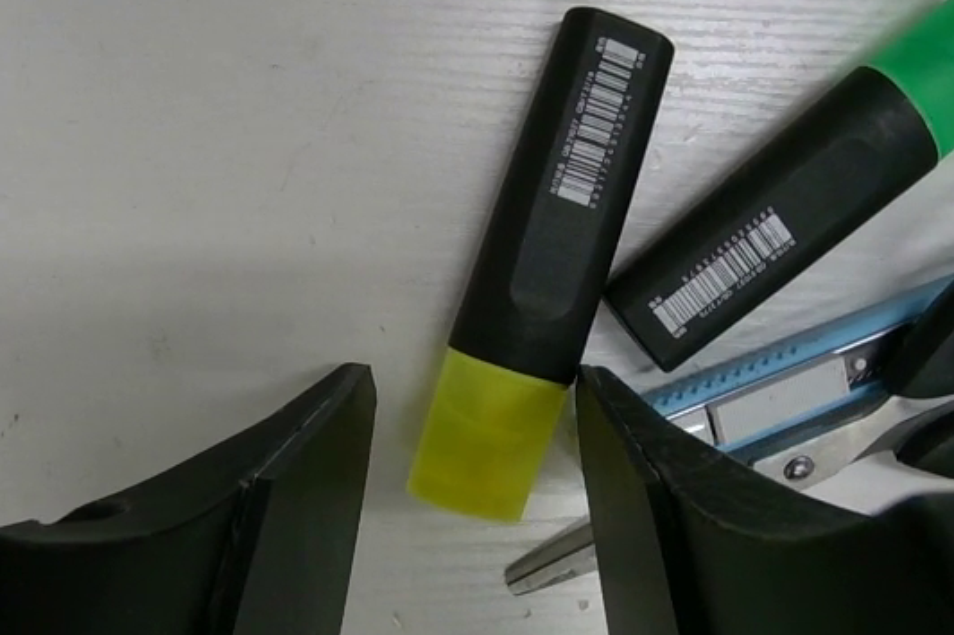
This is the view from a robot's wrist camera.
What is the real-world size of the yellow highlighter @ (537, 284) at its longest, in inches? Roughly is fine. Number only.
4
Measure the width of the yellow highlighter @ (537, 284) from the image. I need it in inches. Roughly is fine. Number only.
1
From this vantage point, how far off is the green highlighter @ (951, 72), in inches? Roughly is fine. Number only.
6
Distance of the green highlighter @ (951, 72) relative to the yellow highlighter @ (537, 284), in inches? Roughly is fine. Number only.
4
